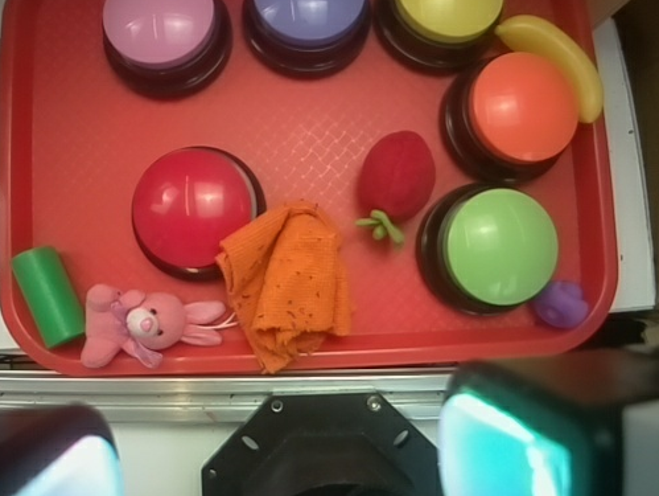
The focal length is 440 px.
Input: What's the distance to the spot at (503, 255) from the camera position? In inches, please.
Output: 10.4 inches from the camera.
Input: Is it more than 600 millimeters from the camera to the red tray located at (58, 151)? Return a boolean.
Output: False
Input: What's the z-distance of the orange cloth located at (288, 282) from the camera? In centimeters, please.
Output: The depth is 24.2 centimeters.
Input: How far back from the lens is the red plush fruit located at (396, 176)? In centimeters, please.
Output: Roughly 25.4 centimeters from the viewpoint.
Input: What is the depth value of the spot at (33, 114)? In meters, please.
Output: Roughly 0.276 meters.
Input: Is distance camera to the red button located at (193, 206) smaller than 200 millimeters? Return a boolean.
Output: False
